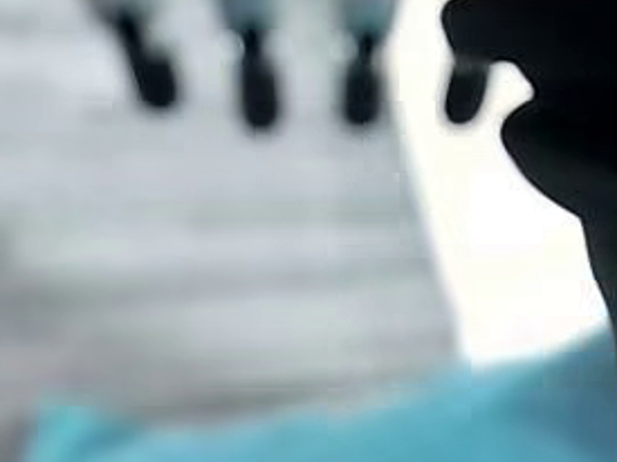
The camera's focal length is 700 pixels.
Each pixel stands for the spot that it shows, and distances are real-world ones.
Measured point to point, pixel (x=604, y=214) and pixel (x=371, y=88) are 11.6cm apart.
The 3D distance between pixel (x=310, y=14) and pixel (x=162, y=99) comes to 5.8cm.
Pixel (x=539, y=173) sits 8.5cm from the camera.
